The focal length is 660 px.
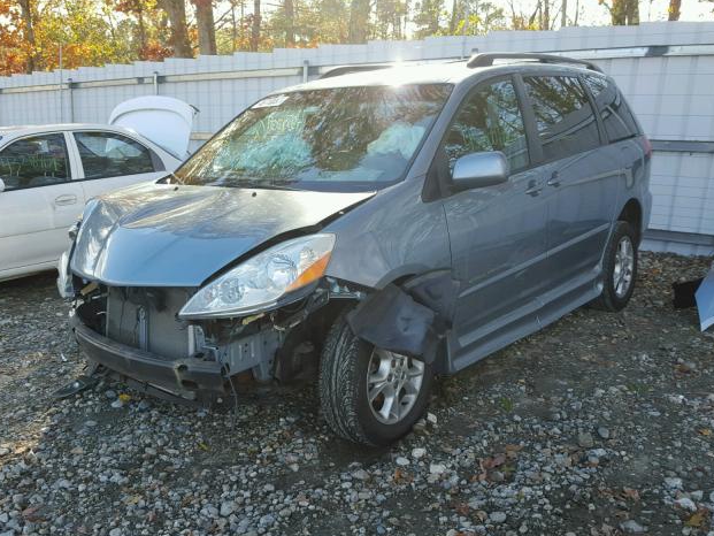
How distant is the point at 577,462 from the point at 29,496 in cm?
253

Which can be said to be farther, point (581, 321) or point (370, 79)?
point (581, 321)

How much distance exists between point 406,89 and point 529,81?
95 centimetres

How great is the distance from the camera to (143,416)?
11.8 ft

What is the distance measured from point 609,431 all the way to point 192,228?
2362mm

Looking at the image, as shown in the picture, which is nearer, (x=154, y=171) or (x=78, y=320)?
(x=78, y=320)

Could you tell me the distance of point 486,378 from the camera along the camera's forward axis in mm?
4067

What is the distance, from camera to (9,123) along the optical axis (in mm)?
15222

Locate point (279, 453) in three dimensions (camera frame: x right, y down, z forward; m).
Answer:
(-0.38, 0.91, 3.24)

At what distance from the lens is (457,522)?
108 inches

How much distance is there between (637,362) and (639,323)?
33.6 inches

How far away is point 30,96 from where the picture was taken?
14275 millimetres

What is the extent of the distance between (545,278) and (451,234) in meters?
1.12

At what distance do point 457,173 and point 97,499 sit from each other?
2.24 meters

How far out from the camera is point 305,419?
3.55 m

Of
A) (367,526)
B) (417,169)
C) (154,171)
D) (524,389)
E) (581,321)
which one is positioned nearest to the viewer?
(367,526)

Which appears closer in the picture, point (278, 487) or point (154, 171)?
point (278, 487)

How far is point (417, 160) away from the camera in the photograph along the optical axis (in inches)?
130

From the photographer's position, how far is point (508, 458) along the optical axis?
10.5ft

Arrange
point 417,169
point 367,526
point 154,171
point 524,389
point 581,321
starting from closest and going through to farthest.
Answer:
point 367,526 → point 417,169 → point 524,389 → point 581,321 → point 154,171

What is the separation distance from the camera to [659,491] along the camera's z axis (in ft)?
9.59

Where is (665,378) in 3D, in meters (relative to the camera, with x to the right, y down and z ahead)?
(1.94, 0.70, 4.14)

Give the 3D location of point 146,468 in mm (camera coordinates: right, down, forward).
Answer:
(-1002, 956, 3140)
